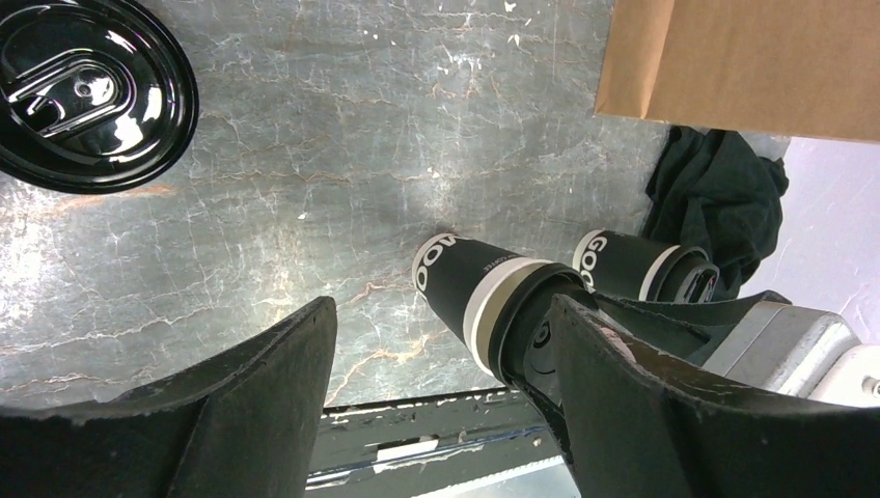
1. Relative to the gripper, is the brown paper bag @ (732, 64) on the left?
nope
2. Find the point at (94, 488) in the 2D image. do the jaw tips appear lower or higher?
higher
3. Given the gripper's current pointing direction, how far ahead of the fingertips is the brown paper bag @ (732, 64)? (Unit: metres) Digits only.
0.233
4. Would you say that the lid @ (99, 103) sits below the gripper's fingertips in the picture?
nope
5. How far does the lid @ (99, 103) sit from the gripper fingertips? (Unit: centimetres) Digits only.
18.1
